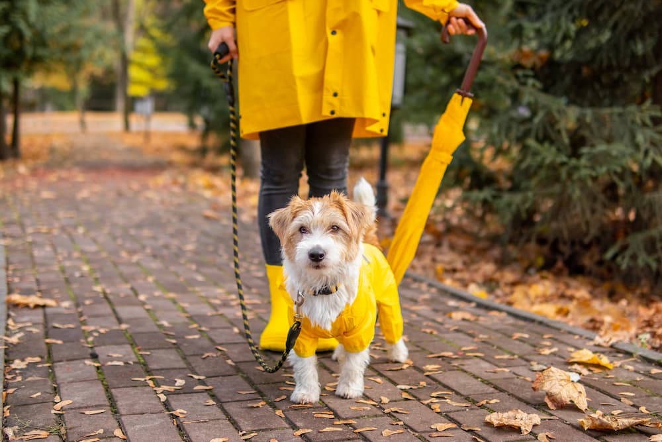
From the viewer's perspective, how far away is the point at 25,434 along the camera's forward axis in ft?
8.46

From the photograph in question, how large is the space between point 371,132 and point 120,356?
5.98ft

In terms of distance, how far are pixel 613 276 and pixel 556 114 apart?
1627mm

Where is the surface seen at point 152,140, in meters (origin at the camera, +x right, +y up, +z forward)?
(-6.69, 3.03, 24.80)

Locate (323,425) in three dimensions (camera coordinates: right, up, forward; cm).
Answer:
(-3, -86, 278)

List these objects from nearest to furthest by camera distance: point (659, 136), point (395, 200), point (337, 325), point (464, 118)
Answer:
point (337, 325)
point (464, 118)
point (659, 136)
point (395, 200)

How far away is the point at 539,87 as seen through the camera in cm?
579

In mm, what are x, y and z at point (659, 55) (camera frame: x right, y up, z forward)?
(2853, 1437, 5742)

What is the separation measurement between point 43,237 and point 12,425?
14.6 feet

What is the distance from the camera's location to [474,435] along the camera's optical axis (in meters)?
2.69

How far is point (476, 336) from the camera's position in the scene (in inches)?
163

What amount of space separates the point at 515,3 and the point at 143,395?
4904mm

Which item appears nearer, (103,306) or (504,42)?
(103,306)

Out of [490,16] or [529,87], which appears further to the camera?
[490,16]

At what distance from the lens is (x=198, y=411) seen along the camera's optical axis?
288 centimetres

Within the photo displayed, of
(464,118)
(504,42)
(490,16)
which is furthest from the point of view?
(490,16)

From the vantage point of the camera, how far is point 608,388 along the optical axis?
3.27 meters

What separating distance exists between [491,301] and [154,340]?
8.36 ft

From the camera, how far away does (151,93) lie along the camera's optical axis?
142ft

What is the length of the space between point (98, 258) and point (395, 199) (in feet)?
17.7

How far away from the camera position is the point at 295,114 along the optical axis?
130 inches

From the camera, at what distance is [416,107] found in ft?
29.6

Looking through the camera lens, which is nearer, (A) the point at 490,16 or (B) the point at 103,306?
(B) the point at 103,306
